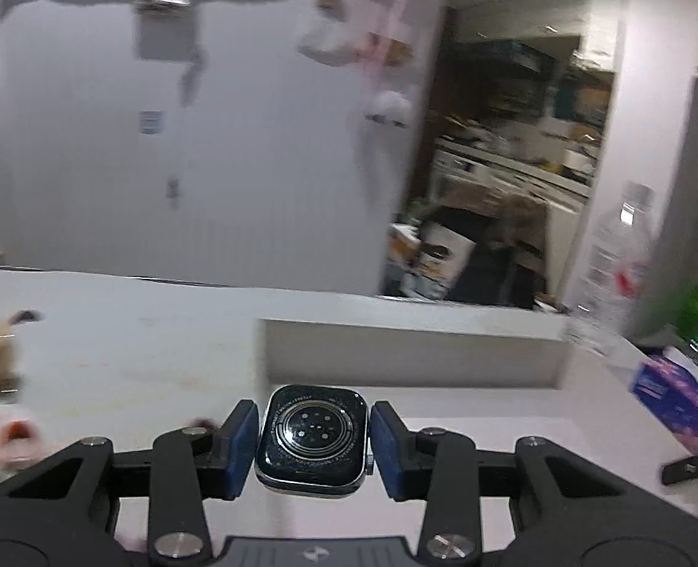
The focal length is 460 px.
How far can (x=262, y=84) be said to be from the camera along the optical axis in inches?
39.89

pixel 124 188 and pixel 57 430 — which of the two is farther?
pixel 124 188

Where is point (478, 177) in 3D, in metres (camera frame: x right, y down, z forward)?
(0.788, -0.641, 2.663)

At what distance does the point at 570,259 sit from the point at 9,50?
86.11 inches

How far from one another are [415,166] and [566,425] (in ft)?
9.75

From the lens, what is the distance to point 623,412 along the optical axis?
34.4 centimetres

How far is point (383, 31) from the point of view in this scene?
101.7 centimetres

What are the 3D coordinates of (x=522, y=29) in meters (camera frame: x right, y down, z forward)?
(1.064, -1.522, 2.329)

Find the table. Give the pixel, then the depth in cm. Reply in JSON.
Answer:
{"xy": [119, 348], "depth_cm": 34.6}

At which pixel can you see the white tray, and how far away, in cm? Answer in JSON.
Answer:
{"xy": [415, 360], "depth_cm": 38.4}

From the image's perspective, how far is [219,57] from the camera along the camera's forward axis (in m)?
0.96

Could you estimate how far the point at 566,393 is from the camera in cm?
41.8

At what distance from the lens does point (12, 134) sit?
0.88 m

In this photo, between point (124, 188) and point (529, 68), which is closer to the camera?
point (124, 188)

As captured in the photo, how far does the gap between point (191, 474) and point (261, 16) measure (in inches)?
43.50

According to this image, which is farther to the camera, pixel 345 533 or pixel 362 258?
pixel 362 258

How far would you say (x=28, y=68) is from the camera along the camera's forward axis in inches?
32.55

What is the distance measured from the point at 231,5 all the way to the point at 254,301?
0.82 m

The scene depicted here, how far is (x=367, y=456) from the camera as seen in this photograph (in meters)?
0.12
